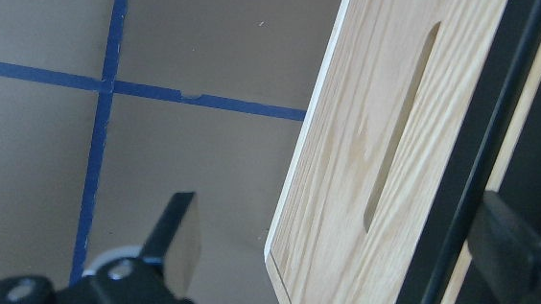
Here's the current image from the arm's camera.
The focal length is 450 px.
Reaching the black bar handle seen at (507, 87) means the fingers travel 4.7 cm right, 4.7 cm up and 2.5 cm back.
